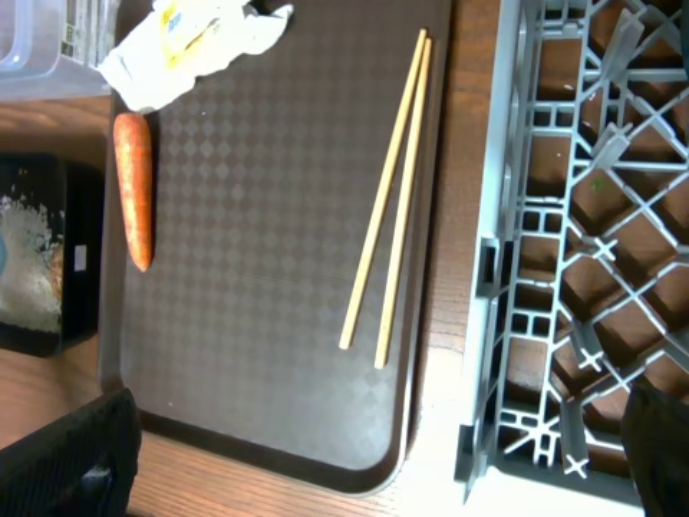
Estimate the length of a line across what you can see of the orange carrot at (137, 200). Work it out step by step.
Actual size ≈ 13.5 cm
Edges: (130, 114), (143, 270)
Size in the image = √((143 − 130)² + (270 − 114)²) = 157 px
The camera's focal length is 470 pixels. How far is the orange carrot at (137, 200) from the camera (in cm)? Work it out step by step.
Distance = focal length × actual size / size in the image = 470 × 13.5 / 157 = 40.4 cm
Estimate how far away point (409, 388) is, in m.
0.337
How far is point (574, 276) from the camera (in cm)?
30.6
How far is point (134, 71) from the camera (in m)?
0.401
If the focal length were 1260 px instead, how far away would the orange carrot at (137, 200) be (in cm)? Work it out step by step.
Distance = focal length × actual size / size in the image = 1260 × 13.5 / 157 = 108.3 cm
